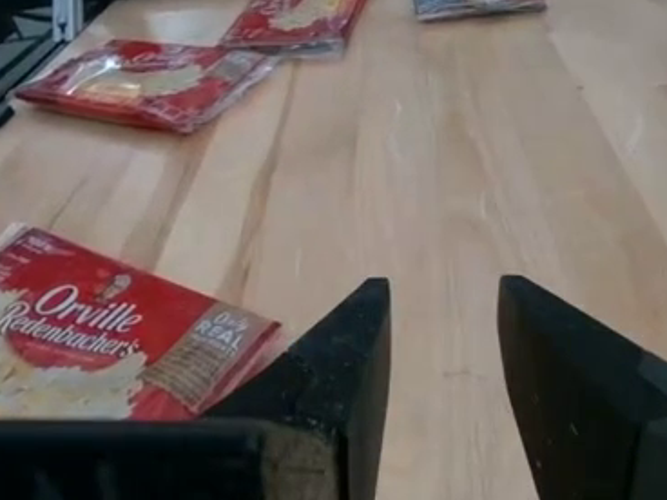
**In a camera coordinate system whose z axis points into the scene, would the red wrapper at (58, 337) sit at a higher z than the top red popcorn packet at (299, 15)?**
no

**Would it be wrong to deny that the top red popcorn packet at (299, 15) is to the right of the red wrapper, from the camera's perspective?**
yes

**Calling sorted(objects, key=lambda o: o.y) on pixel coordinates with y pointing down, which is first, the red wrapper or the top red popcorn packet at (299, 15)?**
the top red popcorn packet

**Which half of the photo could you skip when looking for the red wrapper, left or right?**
right

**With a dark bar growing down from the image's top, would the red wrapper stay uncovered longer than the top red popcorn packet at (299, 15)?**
yes

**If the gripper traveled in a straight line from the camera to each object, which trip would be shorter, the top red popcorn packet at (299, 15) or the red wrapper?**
the red wrapper

